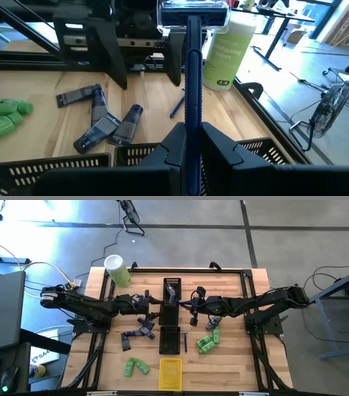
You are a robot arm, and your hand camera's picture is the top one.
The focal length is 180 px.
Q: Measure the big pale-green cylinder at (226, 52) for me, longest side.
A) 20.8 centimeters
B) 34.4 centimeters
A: A)
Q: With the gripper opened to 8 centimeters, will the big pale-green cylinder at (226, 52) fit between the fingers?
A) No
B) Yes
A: A)
